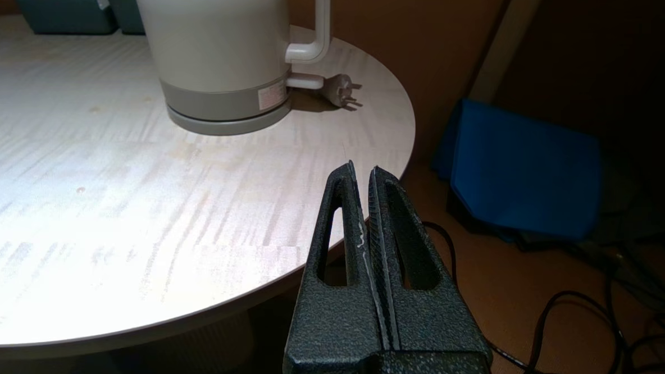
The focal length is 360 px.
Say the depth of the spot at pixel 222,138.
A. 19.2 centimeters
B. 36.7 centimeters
B
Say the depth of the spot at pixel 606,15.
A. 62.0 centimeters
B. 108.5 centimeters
A
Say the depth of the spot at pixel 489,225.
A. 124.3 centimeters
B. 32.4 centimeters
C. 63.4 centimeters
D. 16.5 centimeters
C
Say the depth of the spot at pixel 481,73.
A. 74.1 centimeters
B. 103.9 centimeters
A
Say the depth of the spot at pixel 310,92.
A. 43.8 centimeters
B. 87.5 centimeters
A
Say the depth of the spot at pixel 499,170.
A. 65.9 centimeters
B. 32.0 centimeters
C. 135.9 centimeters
A
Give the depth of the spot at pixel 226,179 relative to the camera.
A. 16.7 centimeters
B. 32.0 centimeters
B
